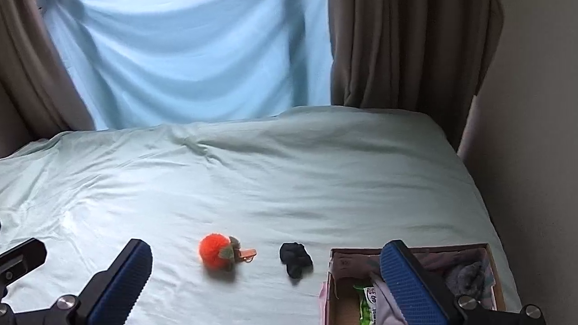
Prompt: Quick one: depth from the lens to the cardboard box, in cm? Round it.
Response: 45 cm.

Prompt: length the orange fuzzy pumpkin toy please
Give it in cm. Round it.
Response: About 12 cm.

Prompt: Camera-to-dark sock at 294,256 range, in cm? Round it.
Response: Maybe 52 cm.

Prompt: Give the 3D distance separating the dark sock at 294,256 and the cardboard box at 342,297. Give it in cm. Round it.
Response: Roughly 13 cm in a straight line.

